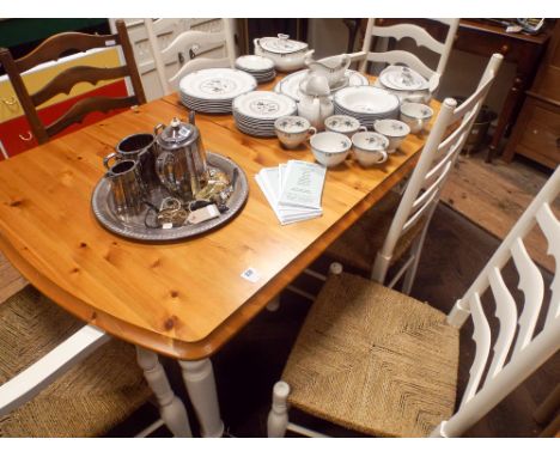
The silver teapot — depth?
(A) 6.3 m (B) 1.3 m (C) 2.2 m (D) 3.7 m
B
The lidded tureen at [282, 52] — depth?
(A) 3.3 m (B) 1.9 m
B
Pixel [303, 382] — depth?
(A) 0.8 m (B) 1.3 m
B
